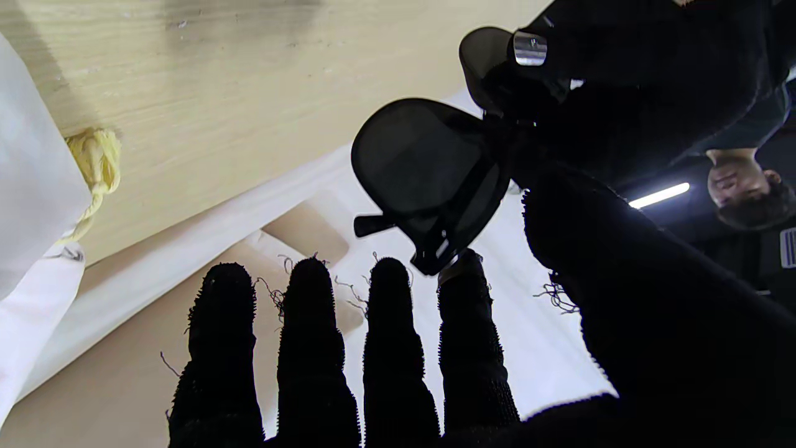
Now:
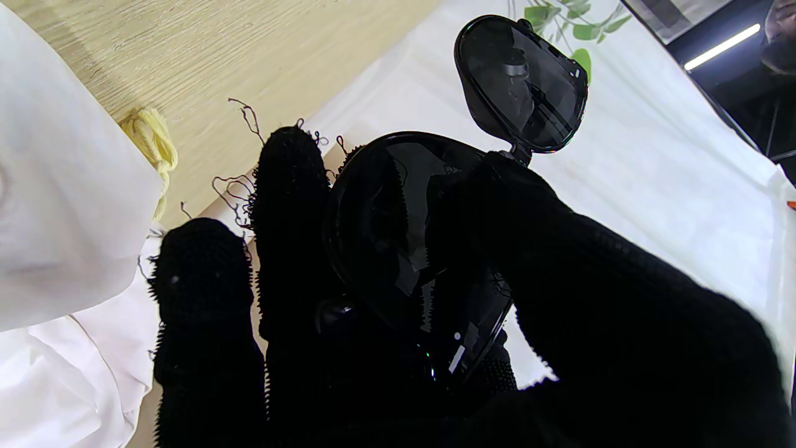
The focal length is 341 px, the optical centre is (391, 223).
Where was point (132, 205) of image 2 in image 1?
[41, 219]
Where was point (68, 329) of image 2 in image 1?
out of view
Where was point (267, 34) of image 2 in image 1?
[251, 94]
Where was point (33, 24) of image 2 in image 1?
[8, 32]
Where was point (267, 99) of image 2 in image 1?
[236, 149]
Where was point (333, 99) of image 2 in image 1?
[306, 164]
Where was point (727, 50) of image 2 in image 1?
[662, 199]
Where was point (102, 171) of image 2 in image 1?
[19, 178]
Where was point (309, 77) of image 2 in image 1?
[285, 139]
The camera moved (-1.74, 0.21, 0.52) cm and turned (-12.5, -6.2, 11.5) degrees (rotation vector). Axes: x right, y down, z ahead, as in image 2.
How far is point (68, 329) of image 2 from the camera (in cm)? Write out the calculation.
Match in image 1: out of view, so can't triangulate
Estimated depth ≈ 25.8 cm
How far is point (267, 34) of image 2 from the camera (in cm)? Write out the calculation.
Match in image 1: (251, 94)
Lens distortion: small
With the camera's turn undone = (251, 94) rotated by (12.5, 6.2, -11.5) degrees = (249, 39)
Parallax in x = 249 − 267 = -18 px
Pixels from centre = 249 − 391 = -142 px
Depth = (focal length × move right − pixels from centre × move ahead) / parallax = (341 × (-1.74) − (-142) × 0.52) / (-18) = (-593.34 − (-73.84)) / (-18) = -519.5 / (-18) = 28.9 cm
